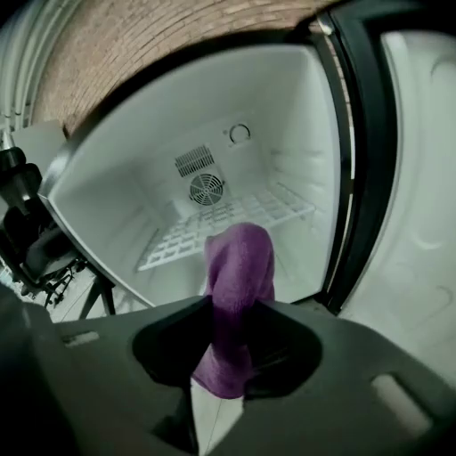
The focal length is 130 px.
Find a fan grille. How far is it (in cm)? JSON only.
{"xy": [207, 189], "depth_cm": 31.6}
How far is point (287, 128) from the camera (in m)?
0.157
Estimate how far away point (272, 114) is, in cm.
16.6
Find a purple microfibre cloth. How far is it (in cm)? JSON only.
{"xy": [239, 256], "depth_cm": 9.2}
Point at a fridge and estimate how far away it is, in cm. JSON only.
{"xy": [224, 135], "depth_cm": 25.5}
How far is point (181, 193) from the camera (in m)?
0.322
